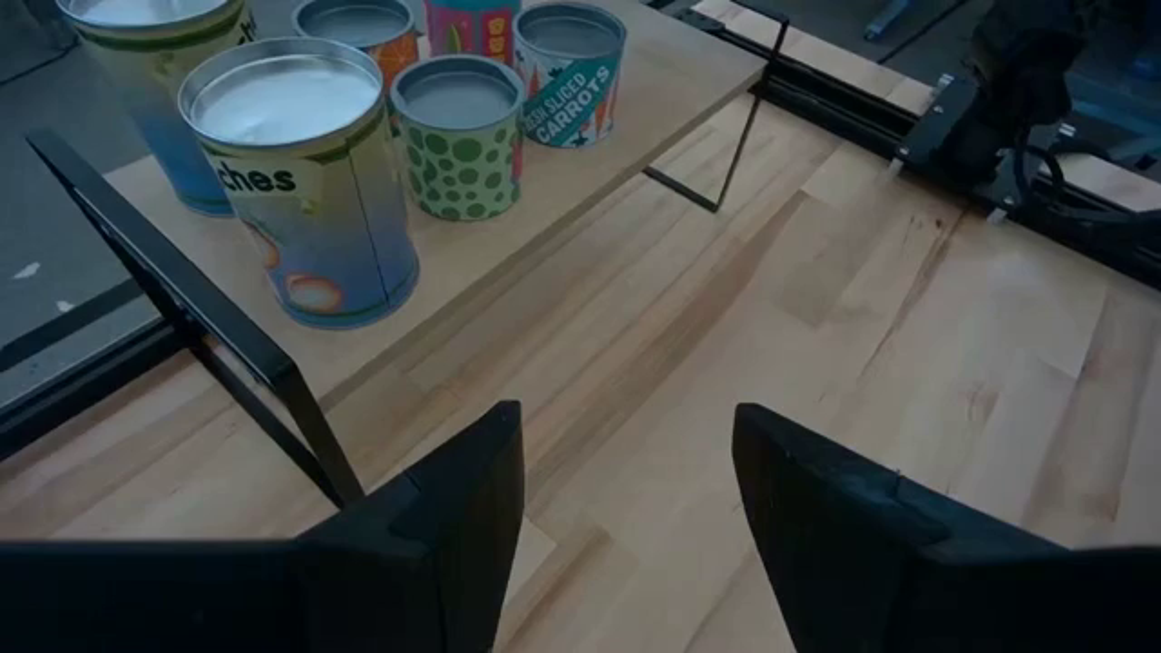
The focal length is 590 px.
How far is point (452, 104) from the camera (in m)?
0.280
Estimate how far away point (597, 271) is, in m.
0.500
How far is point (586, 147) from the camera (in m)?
0.356
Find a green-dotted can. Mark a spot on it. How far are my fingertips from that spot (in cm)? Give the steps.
Where the fingertips would meet: at (638, 435), depth ≈ 11.0 cm
Green-dotted can: at (458, 93), depth ≈ 28.5 cm
Ahead = object depth - fingertip depth = 28.5 - 11.0 = 17.5 cm
Right of the fingertips ≈ -7.1 cm
Down from the fingertips ≈ -13.5 cm
Total distance = √(ahead² + right² + down²) = √(17.5² + (-7.1)² + (-13.5)²) = 23.2 cm
